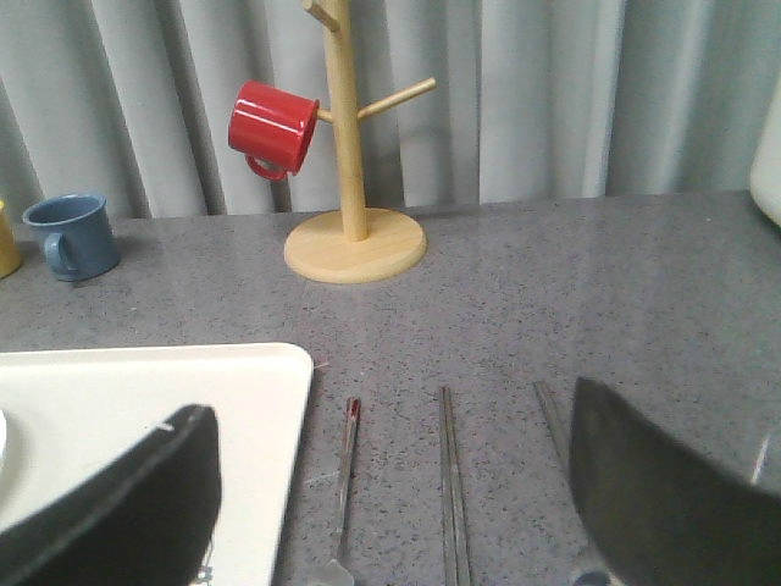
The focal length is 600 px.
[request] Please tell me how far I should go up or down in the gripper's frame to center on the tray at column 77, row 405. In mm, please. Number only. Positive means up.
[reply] -170
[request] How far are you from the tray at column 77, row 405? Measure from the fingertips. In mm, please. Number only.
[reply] 400
